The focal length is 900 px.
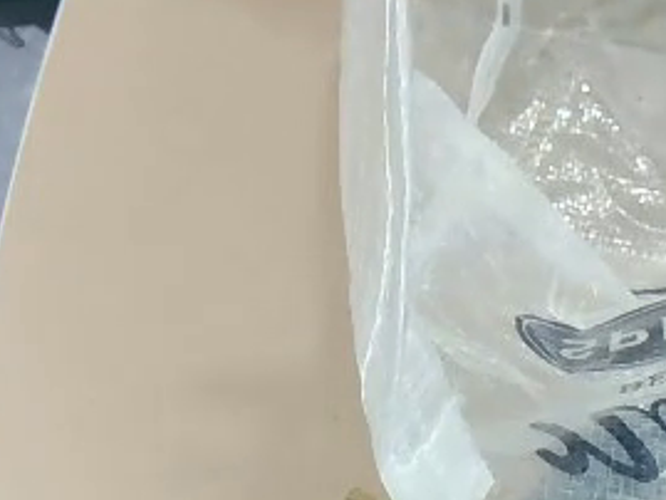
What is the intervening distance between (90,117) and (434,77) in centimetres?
15.5

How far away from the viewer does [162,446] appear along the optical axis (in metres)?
0.391

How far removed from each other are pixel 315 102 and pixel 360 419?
13.7cm

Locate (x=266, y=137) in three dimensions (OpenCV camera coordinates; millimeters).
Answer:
(-29, -49, 385)

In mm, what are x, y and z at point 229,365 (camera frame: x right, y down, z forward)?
(-46, 49, 387)

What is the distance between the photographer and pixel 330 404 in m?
0.382

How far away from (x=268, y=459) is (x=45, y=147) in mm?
173

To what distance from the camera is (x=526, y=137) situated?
1.160 ft

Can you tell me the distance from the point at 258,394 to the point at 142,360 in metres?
0.055

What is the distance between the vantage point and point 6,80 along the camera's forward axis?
1.359 m

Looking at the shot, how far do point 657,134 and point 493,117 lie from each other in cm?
6.7

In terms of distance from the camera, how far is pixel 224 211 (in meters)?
0.387

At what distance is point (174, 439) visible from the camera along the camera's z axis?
390mm

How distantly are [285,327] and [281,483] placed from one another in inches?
2.70

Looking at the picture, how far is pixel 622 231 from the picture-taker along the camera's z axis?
0.346m

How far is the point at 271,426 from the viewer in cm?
38.4

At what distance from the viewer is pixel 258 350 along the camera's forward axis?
385 millimetres

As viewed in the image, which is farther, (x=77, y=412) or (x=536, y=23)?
(x=77, y=412)

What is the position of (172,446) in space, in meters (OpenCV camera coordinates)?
(-0.073, 0.086, 0.390)
